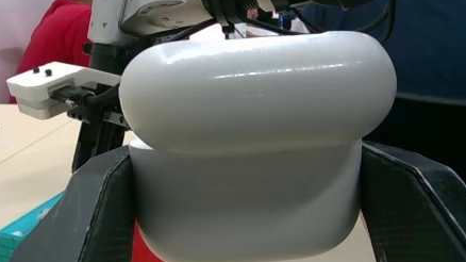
Measured across, the white case near (253,140) comes to 1.9 inches.
In camera coordinates, the white case near (253,140) has a depth of 3.1 inches.
